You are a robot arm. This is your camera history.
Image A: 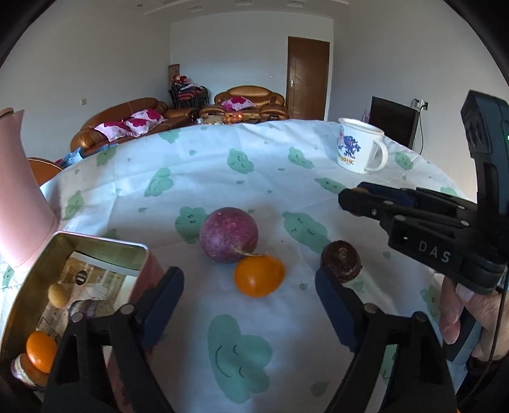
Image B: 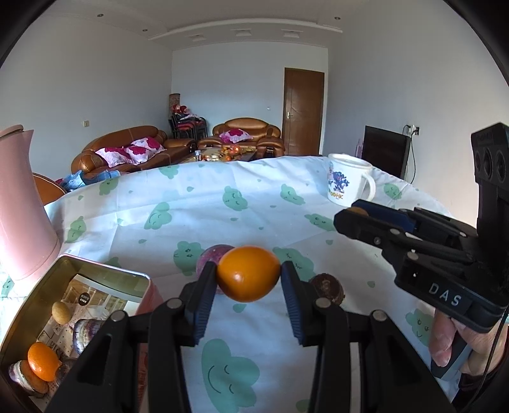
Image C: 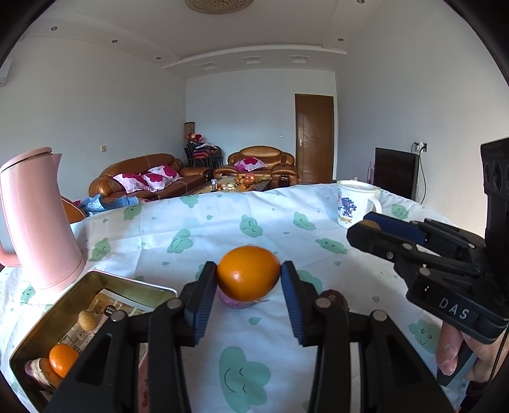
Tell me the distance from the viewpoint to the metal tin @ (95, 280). 19.2 cm
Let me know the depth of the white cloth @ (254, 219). 42.6 cm
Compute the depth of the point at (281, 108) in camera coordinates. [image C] 376.6 cm
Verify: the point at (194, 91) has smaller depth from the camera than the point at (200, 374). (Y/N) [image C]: N
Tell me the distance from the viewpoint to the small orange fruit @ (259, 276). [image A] 14.0 cm
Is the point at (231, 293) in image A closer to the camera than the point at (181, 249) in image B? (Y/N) Y
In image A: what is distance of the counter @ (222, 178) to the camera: 30.6 cm
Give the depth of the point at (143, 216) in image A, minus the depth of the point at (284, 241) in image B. -4.0 cm
